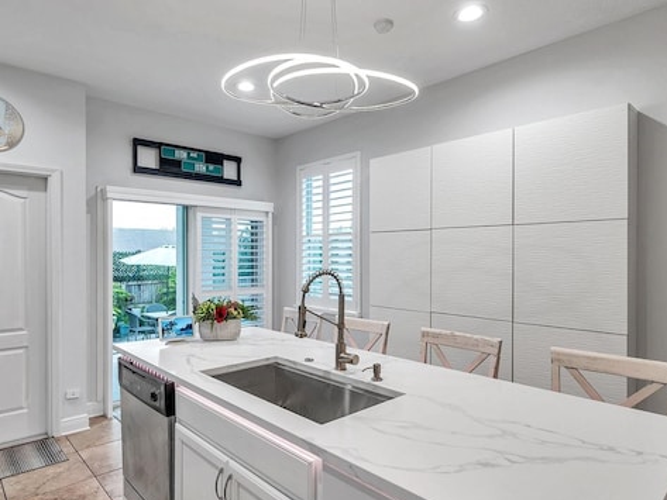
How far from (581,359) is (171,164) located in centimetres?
368

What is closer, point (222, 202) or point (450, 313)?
point (450, 313)

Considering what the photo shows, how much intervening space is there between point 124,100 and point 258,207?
66.5 inches

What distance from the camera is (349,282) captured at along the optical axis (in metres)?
4.28

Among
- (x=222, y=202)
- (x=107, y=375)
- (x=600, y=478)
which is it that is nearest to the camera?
(x=600, y=478)

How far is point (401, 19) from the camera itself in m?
2.62

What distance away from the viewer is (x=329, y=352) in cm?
222

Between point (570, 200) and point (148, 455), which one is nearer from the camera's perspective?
point (148, 455)

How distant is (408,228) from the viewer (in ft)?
11.2

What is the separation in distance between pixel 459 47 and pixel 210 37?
5.34ft

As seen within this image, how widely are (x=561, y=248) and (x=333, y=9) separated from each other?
1.87m

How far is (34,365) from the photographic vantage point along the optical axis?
3.18 meters

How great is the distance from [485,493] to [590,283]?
1943 mm

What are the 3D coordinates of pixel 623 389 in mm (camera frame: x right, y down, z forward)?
(1498, 728, 2427)

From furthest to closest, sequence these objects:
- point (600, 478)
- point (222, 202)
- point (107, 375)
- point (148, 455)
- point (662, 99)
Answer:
point (222, 202) > point (107, 375) > point (662, 99) > point (148, 455) > point (600, 478)

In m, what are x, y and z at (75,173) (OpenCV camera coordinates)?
(-2.05, -0.60, 3.31)

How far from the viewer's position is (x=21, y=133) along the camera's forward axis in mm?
3042

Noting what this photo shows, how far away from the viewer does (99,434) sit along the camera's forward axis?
328 cm

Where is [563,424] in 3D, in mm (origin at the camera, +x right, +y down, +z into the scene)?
(684, 527, 1384)

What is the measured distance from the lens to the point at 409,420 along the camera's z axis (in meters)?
1.37

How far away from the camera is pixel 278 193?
5102 millimetres

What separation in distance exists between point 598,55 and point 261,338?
265 cm

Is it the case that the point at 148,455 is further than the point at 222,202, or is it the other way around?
the point at 222,202
